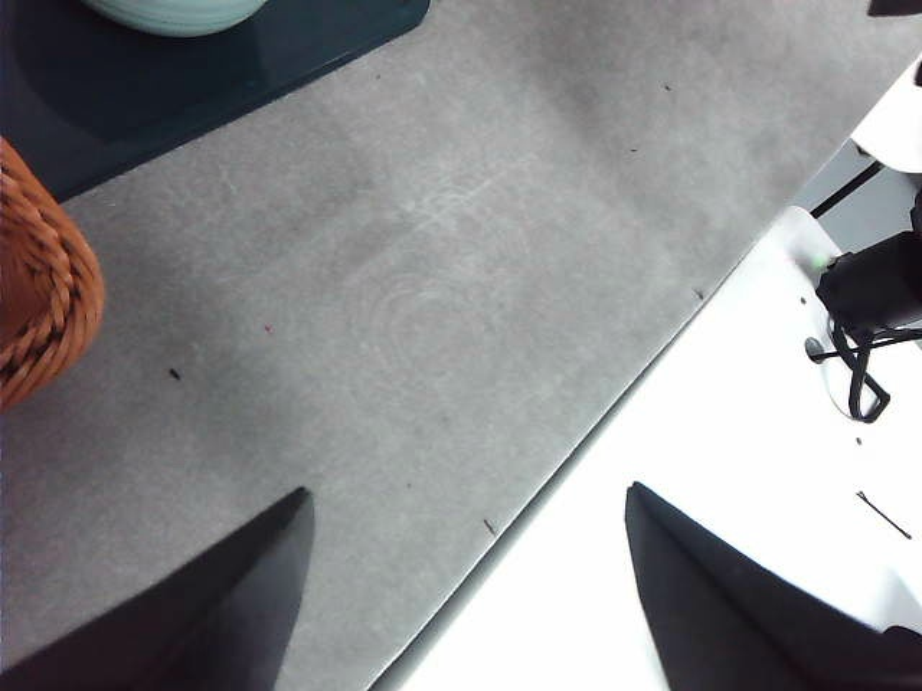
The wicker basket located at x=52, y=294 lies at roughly 208 millimeters from the camera.
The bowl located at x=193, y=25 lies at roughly 305 millimeters from the camera.
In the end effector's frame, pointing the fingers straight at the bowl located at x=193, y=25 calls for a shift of 130 millimeters to the left and 104 millimeters up.
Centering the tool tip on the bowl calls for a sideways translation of 130 millimeters to the left.
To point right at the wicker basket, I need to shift 134 millimeters to the left and 13 millimeters up.
